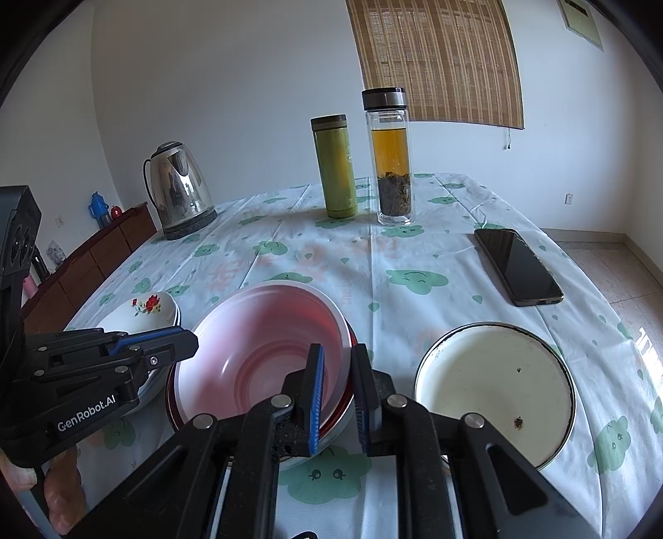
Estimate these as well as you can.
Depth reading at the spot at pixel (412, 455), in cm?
approx. 5.3 centimetres
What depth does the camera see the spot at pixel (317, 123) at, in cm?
approx. 35.9 centimetres
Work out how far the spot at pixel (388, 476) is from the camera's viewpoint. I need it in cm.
approx. 12.3 centimetres
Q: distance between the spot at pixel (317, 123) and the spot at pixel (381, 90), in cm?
approx. 12.8 centimetres
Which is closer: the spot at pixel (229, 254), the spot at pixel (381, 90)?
the spot at pixel (381, 90)
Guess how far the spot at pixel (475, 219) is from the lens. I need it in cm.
approx. 36.8 centimetres
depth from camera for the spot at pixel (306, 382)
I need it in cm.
approx. 9.0 centimetres
